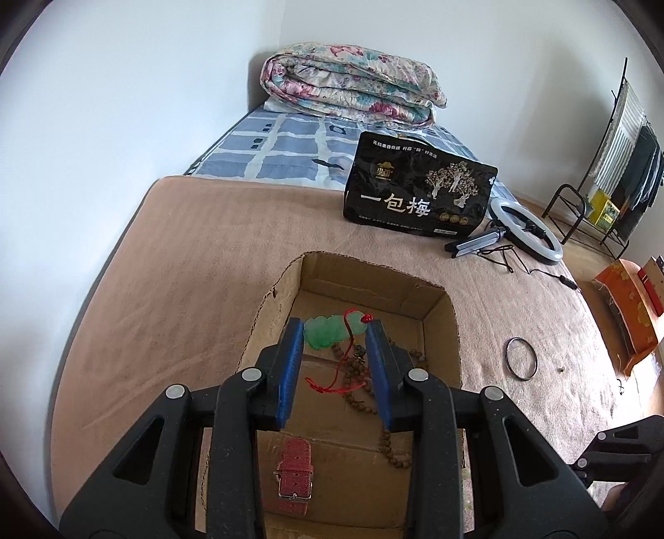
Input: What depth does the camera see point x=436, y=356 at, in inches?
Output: about 9.2 in
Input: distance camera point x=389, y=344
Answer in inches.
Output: about 3.9 in
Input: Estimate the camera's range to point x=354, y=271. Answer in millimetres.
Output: about 267 mm
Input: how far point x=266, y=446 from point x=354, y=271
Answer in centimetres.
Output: about 19.3 cm
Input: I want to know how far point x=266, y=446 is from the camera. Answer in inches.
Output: about 6.7 in
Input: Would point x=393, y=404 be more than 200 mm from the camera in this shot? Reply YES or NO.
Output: NO
